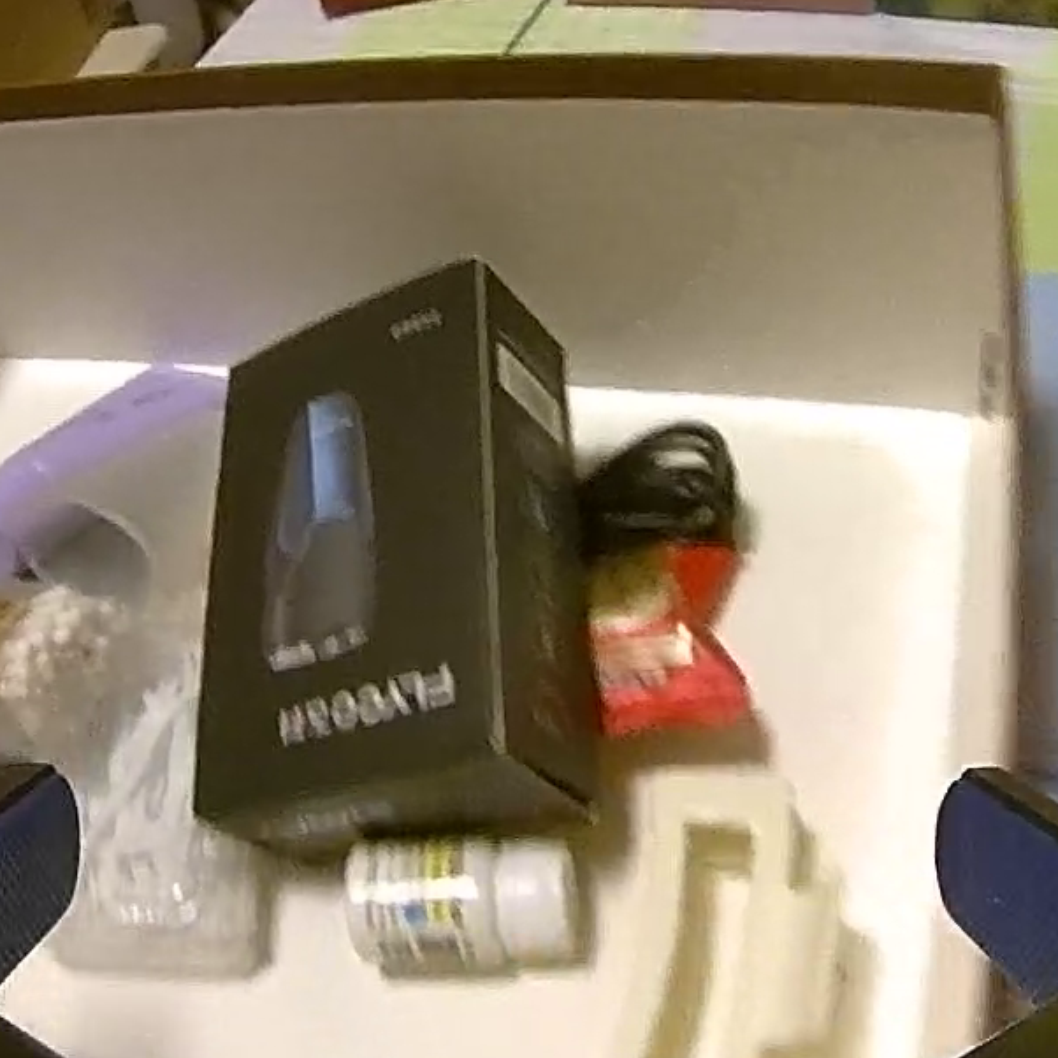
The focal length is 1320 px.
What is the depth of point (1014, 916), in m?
0.111
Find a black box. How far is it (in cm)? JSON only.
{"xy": [399, 607], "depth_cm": 27.0}
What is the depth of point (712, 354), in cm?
36.3
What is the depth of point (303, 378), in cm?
32.0
